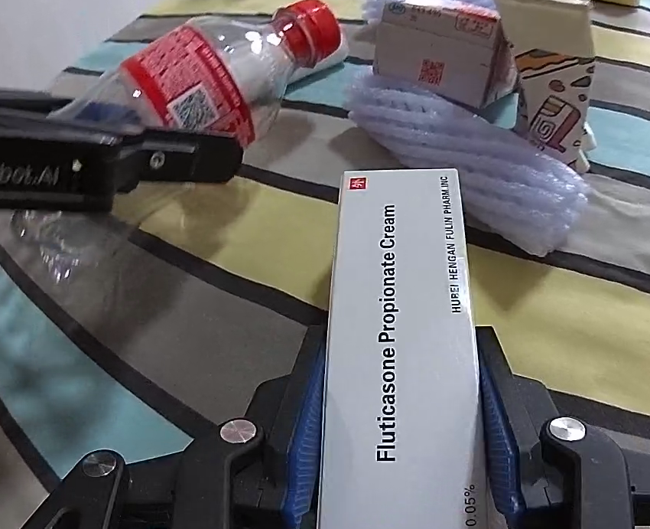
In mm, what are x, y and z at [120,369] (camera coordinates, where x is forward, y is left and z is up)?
(159, 76, -39)

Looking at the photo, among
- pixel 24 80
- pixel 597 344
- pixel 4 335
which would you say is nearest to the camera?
pixel 597 344

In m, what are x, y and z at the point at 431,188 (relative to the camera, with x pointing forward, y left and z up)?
(0.131, -0.030, 0.022)

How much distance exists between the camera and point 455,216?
124mm

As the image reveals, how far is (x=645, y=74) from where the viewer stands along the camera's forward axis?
0.199 meters

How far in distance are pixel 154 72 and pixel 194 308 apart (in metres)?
0.087

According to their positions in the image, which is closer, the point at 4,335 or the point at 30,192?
the point at 30,192

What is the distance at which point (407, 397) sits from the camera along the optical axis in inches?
3.87

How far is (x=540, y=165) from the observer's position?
13.2 cm

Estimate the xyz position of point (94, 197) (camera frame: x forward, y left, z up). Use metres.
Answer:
(0.107, 0.058, 0.015)

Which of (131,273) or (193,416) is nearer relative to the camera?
(193,416)

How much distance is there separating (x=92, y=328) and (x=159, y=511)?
12.3 centimetres

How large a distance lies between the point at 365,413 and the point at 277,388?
0.020 metres

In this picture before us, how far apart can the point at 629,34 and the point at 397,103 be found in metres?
0.191

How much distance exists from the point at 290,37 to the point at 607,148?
146 mm

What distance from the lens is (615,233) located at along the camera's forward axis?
5.78 inches

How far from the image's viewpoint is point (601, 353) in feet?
0.405

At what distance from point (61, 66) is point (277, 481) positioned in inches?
50.89

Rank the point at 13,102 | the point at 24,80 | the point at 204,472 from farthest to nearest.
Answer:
the point at 24,80 > the point at 13,102 > the point at 204,472

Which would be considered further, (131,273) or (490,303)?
(131,273)

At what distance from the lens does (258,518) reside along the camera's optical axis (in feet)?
0.233

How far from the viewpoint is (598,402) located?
11.5 centimetres

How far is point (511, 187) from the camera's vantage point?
137 mm
